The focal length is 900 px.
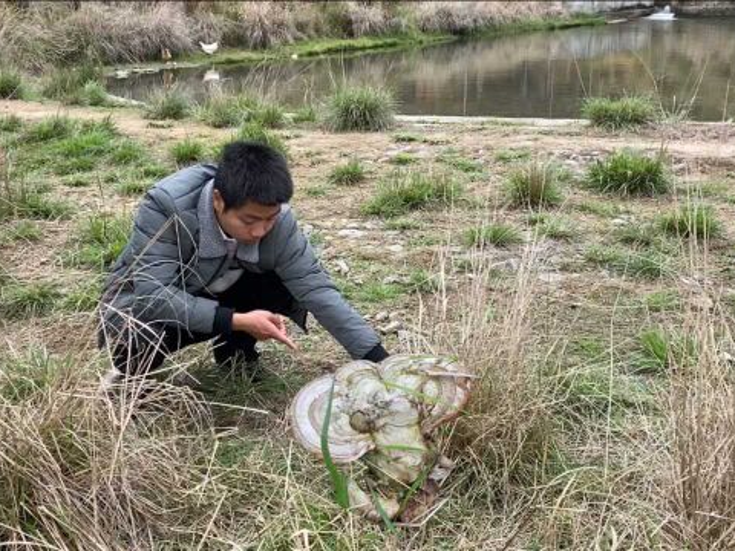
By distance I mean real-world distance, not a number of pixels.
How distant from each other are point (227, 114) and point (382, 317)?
13.9 feet

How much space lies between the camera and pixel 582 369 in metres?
2.52

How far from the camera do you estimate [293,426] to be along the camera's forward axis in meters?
1.92

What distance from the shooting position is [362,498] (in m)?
1.91

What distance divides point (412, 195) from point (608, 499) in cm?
267

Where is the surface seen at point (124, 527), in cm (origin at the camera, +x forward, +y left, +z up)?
(185, 51, -53)

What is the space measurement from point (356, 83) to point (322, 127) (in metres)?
1.04

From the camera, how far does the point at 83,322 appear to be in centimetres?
237

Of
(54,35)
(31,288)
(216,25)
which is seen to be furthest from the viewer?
(216,25)

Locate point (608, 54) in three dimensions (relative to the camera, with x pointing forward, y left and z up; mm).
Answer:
(14587, -3885, 3568)

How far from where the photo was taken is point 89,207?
4.42m

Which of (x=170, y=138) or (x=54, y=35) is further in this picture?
(x=54, y=35)

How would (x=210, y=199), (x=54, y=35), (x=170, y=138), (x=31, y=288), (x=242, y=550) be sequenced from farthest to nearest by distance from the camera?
1. (x=54, y=35)
2. (x=170, y=138)
3. (x=31, y=288)
4. (x=210, y=199)
5. (x=242, y=550)

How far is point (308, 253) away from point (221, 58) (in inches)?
504

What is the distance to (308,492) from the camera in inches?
77.6

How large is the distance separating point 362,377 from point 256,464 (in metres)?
0.39

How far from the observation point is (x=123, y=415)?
189 cm

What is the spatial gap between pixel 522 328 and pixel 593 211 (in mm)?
2336

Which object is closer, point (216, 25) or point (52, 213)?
point (52, 213)

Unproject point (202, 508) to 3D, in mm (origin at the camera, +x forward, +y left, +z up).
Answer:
(1975, 365, -518)

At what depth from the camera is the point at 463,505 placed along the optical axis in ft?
6.71

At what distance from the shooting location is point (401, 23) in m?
18.6

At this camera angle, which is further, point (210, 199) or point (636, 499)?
point (210, 199)
